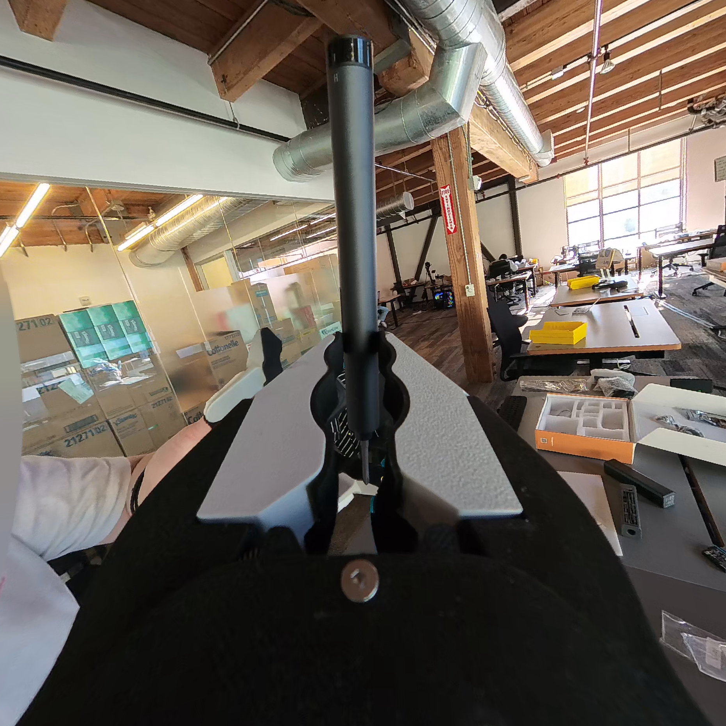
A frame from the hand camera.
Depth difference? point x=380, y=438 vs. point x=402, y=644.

17.3cm

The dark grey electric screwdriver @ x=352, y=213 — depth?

11.8cm

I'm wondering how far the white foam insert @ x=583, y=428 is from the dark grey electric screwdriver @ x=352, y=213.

136.2cm

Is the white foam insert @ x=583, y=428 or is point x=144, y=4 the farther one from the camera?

point x=144, y=4

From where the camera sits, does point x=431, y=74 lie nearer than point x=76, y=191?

yes

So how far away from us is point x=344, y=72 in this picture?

10.3cm

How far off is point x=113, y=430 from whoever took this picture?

201.2cm

